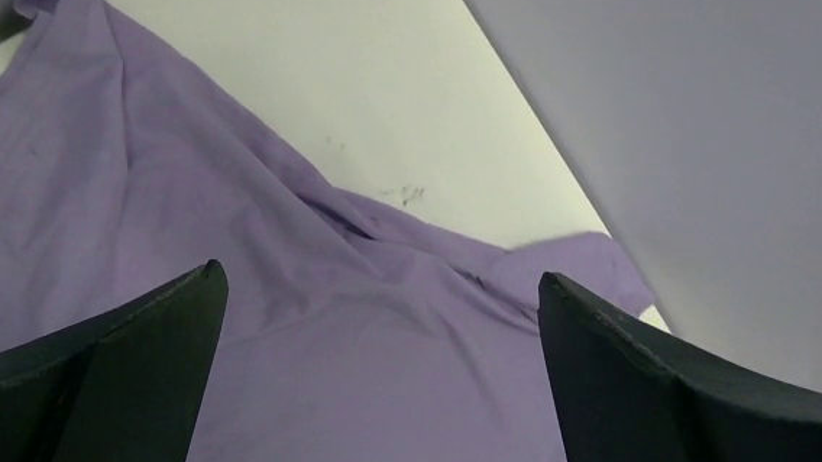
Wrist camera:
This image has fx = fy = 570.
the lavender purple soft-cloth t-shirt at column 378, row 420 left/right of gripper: left
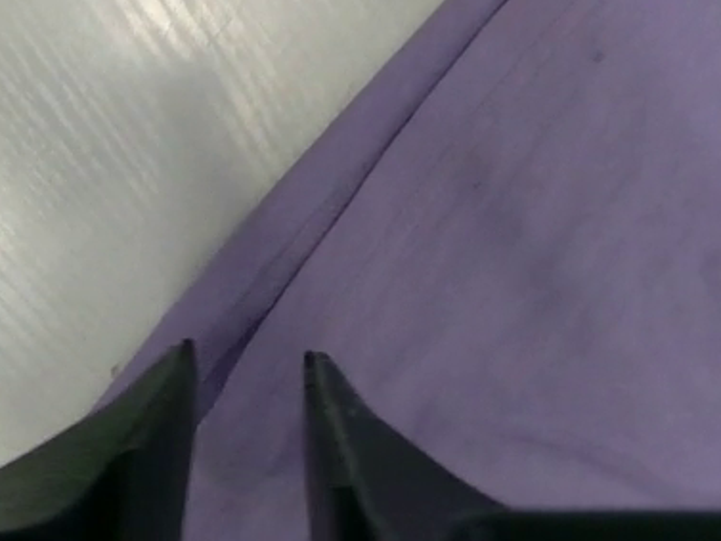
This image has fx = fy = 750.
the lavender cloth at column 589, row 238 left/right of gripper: right
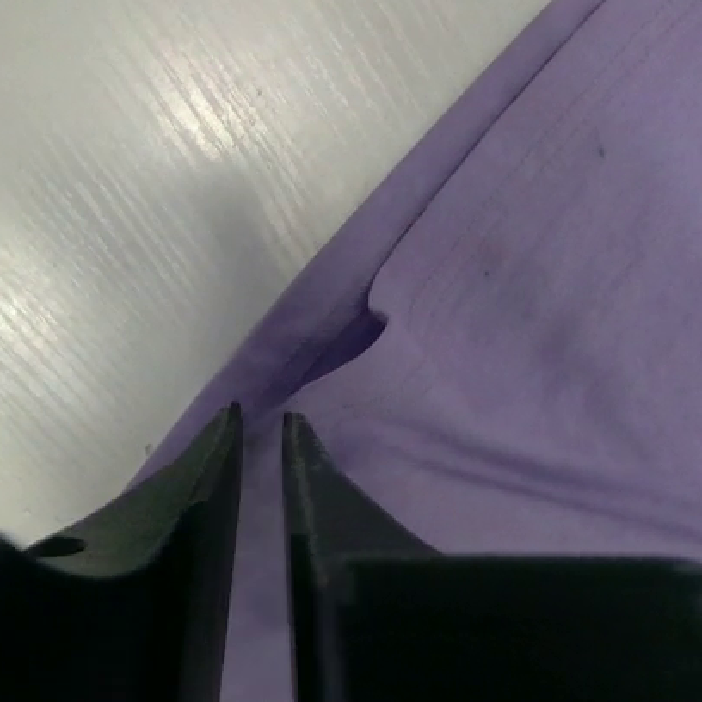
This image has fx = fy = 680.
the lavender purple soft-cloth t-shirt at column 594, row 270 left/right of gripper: right
